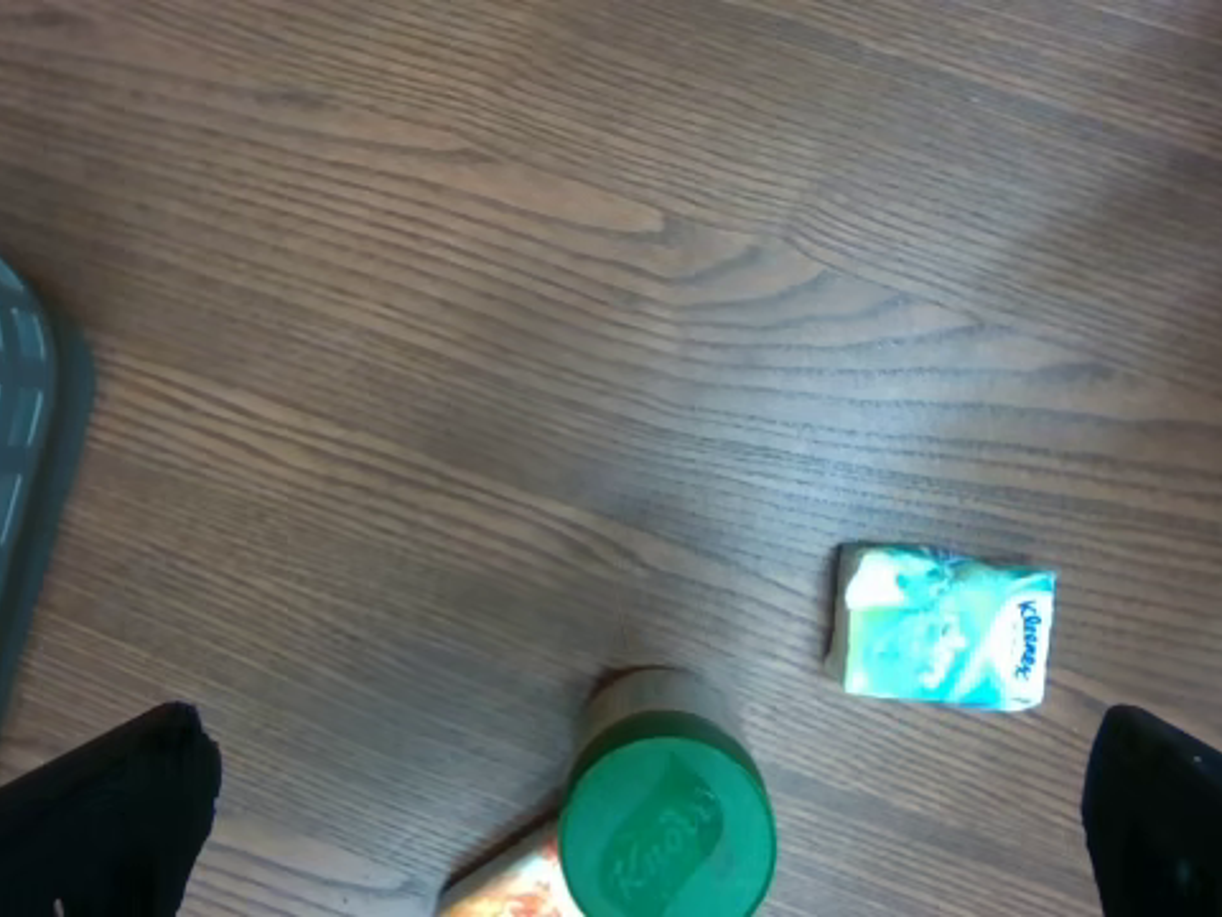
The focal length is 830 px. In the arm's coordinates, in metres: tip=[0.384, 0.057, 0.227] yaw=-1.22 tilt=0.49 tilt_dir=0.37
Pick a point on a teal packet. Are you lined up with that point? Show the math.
Teal packet: pixel (945, 620)
Going straight down, the gripper lands at: (620, 564)
Offset right in the image: about 0.117 m
Offset up in the image: about -0.016 m
Image right, in the arm's axes = (cos(yaw), sin(yaw)) = (cos(-1.22), sin(-1.22)) = (0.344, -0.939)
Image up, in the arm's axes = (-sin(yaw), cos(yaw)) = (0.939, 0.344)
Move = offset right * image right + offset up * image up = 0.117 * (0.344, -0.939) + (-0.016) * (0.939, 0.344) = (0.025, -0.115) m
New position = tip + move = (0.384, 0.057) + (0.025, -0.115) = (0.409, -0.058) m
Distance to move = sqrt(0.025^2 + (-0.115)^2) = 0.118 m
Lined up (within 0.02 m)? 0.118 >= 0.02, so no
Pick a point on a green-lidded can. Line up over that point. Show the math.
Green-lidded can: pixel (668, 831)
Going straight down, the gripper lands at: (620, 564)
Offset right in the image: about 0.015 m
Offset up in the image: about -0.068 m
Image right, in the arm's axes = (cos(yaw), sin(yaw)) = (cos(-1.22), sin(-1.22)) = (0.344, -0.939)
Image up, in the arm's axes = (-sin(yaw), cos(yaw)) = (0.939, 0.344)
Move = offset right * image right + offset up * image up = 0.015 * (0.344, -0.939) + (-0.068) * (0.939, 0.344) = (-0.059, -0.037) m
New position = tip + move = (0.384, 0.057) + (-0.059, -0.037) = (0.325, 0.020) m
Distance to move = sqrt((-0.059)^2 + (-0.037)^2) = 0.070 m
Lined up before moving (within 0.02 m)? 0.070 >= 0.02, so no
